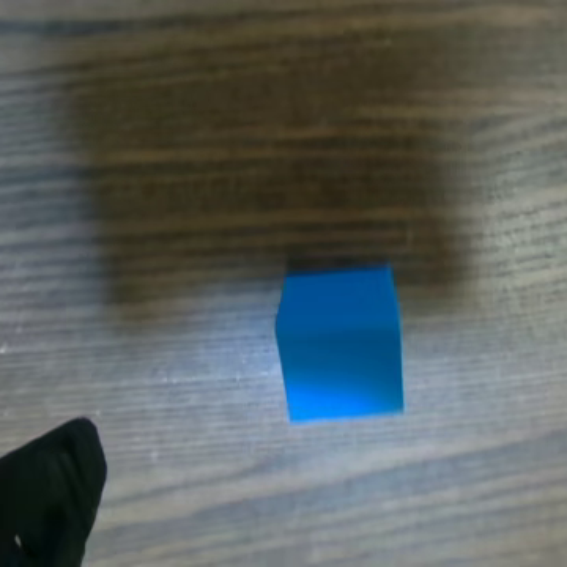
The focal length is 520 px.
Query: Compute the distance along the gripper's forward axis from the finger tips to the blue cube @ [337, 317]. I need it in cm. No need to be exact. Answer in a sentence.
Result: Depth-wise, along the approach, the blue cube @ [337, 317] lies in front of the fingers by 2 centimetres.
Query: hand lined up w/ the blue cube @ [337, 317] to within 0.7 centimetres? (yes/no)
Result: No.
